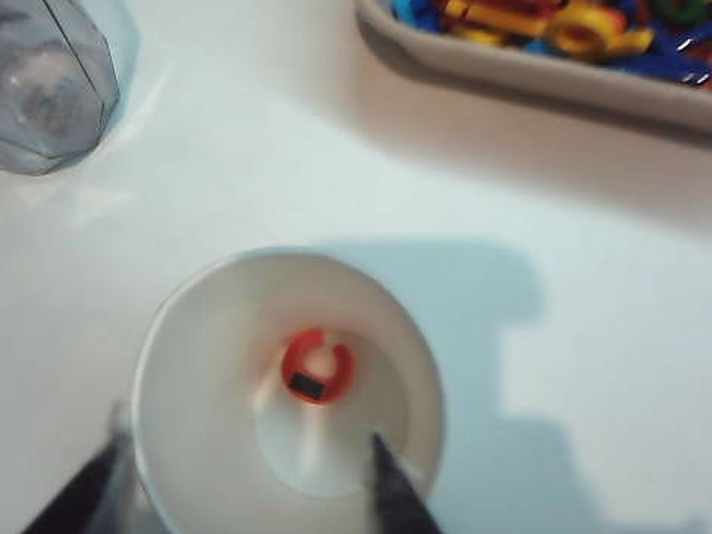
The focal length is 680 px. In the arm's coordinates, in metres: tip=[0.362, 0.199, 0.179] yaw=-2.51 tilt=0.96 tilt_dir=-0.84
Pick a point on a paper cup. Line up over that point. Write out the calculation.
Paper cup: at (288, 411)
Where the gripper would land: (346, 457)
Gap right in the picture ≈ -0.020 m
Gap up in the picture ≈ 0.013 m
Picture right, in the arm's axes = (cos(yaw), sin(yaw)) = (cos(-2.51), sin(-2.51)) = (-0.807, -0.590)
Picture up, in the arm's axes = (-sin(yaw), cos(yaw)) = (0.590, -0.807)
Move = gap right · picture right + gap up · picture up = -0.020 · (-0.807, -0.590) + 0.013 · (0.590, -0.807) = (0.024, 0.001) m
New position = tip + move = (0.362, 0.199) + (0.024, 0.001) = (0.386, 0.200) m
Length of the move = √(0.024² + 0.001²) = 0.024 m
Lined up already (within 0.02 m)? 0.024 ≥ 0.02, so no
